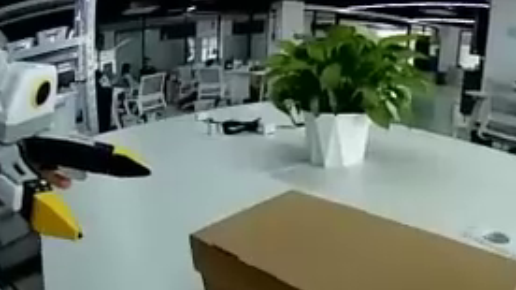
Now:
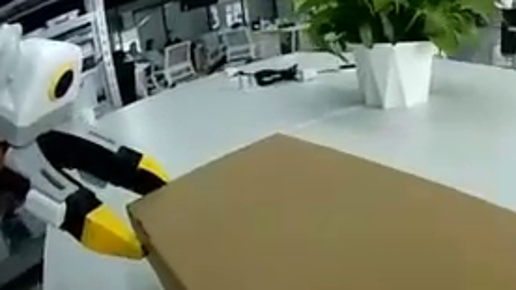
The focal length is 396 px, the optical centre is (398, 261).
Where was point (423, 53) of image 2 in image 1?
[360, 122]
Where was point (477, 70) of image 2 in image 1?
[415, 135]
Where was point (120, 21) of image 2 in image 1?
[101, 40]
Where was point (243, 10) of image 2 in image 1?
[219, 46]
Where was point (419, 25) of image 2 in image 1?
[358, 100]
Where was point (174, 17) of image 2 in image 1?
[153, 44]
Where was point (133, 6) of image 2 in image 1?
[116, 27]
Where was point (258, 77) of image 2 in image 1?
[225, 126]
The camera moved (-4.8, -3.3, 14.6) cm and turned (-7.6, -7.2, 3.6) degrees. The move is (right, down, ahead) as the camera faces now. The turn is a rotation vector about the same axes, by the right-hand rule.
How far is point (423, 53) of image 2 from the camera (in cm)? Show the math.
Match in image 1: (360, 122)
Lens distortion: too large to triangulate
Depth by eye ~ 65.1 cm
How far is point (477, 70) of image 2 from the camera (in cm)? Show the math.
Match in image 1: (415, 135)
Lens distortion: too large to triangulate
Depth by eye ~ 100.8 cm
